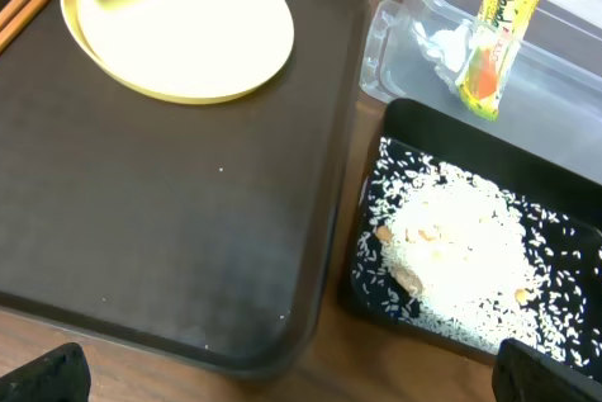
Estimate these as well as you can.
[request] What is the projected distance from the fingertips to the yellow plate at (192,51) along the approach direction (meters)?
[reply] Around 0.300 meters to go.
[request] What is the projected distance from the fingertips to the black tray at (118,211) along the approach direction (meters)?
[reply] Around 0.183 meters to go.
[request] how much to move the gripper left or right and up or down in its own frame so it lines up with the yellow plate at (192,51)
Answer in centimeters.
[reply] Shift 7.8 centimeters left and 6.2 centimeters up.
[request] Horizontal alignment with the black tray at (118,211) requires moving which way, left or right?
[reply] Confirmed: left.
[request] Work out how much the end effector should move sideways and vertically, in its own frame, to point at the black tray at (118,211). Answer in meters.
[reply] Go 0.112 meters left and 0.035 meters down.
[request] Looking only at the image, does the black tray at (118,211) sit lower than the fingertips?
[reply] No.
